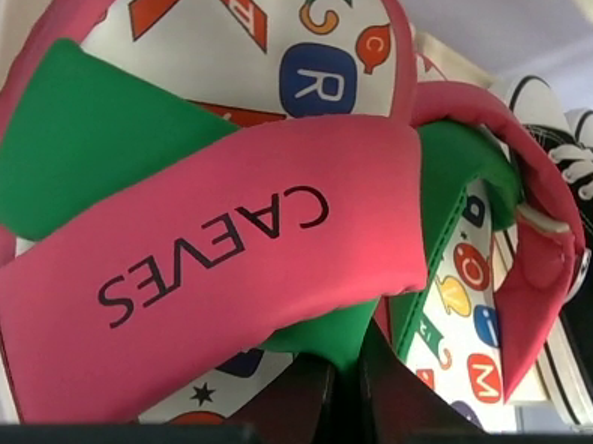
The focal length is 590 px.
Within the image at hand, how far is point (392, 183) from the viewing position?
4.82 inches

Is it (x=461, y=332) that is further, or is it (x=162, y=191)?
(x=461, y=332)

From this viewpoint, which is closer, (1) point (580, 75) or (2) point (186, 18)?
(2) point (186, 18)

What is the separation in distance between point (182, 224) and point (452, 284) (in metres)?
0.180

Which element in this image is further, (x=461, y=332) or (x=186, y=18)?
(x=461, y=332)

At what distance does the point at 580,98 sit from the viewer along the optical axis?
581mm

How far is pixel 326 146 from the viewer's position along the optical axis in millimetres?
120

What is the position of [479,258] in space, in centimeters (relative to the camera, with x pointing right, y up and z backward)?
(9.2, -1.8, -29.0)

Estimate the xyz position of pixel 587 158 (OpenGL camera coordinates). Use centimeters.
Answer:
(18.9, 4.2, -36.7)

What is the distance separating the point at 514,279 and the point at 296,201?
0.194 meters

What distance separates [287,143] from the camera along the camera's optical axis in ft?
0.391

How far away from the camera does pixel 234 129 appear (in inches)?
4.93

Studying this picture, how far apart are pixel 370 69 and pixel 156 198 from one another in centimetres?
6.0

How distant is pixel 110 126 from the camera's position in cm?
12.6

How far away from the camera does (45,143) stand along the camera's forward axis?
125mm

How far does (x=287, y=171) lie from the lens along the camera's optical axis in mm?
117

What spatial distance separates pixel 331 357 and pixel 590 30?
49.7 cm

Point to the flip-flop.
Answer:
(200, 212)
